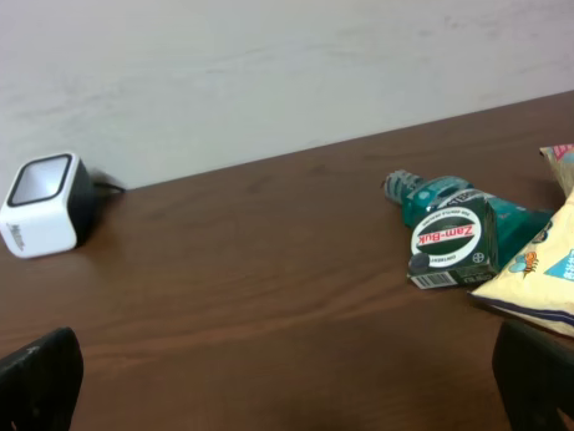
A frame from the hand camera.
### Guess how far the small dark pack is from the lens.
313 mm

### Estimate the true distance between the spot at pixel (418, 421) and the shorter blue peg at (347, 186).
I don't see a shorter blue peg.

